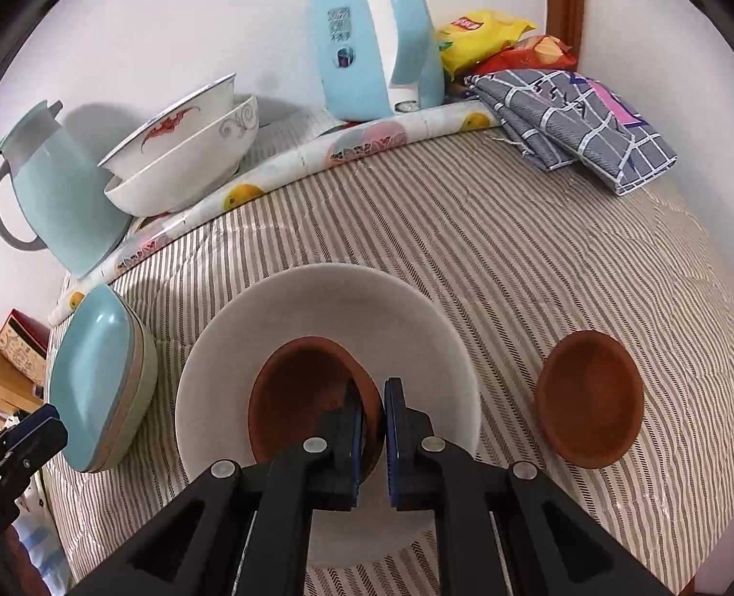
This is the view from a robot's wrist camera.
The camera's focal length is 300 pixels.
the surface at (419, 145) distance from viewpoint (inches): 11
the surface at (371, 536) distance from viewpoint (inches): 3
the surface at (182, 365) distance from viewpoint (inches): 7
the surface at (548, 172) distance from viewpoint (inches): 9
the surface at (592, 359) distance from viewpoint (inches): 5
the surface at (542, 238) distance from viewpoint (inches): 8
